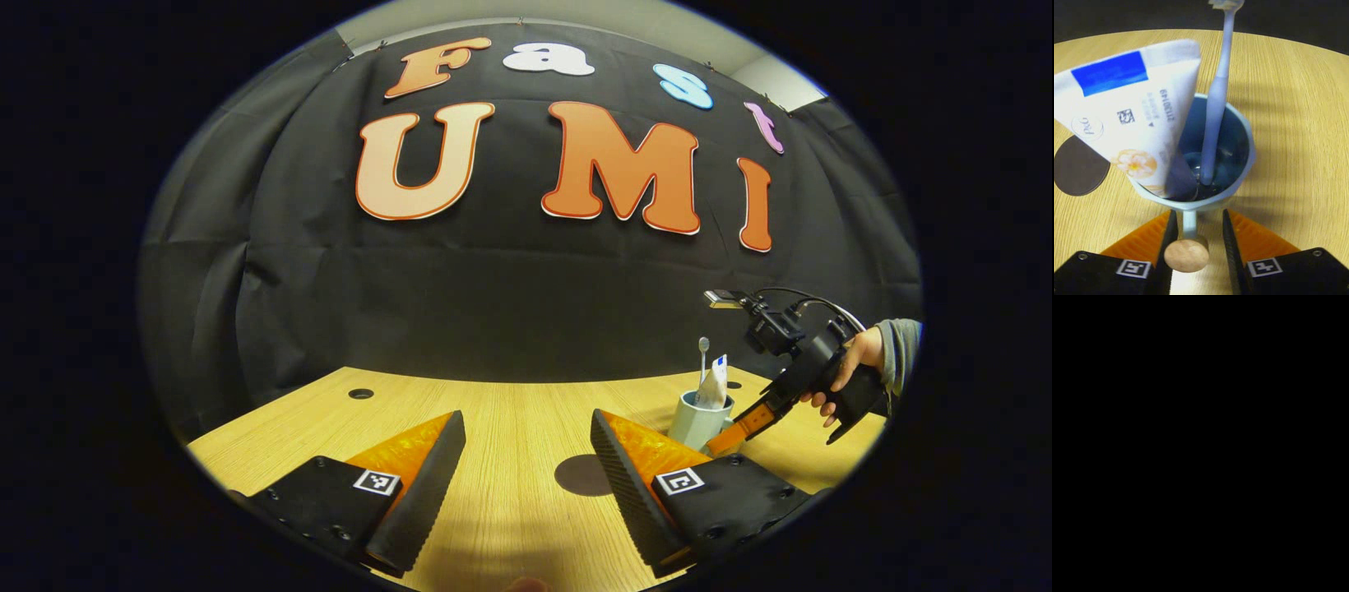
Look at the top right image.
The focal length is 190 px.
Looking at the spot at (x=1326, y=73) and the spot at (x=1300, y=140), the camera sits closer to the spot at (x=1300, y=140).
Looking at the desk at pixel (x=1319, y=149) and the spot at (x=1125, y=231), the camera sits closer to the spot at (x=1125, y=231).
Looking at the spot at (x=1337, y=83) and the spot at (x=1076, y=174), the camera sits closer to the spot at (x=1076, y=174).
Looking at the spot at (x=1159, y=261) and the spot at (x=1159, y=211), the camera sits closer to the spot at (x=1159, y=261).
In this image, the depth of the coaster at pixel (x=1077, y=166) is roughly 0.209 metres.
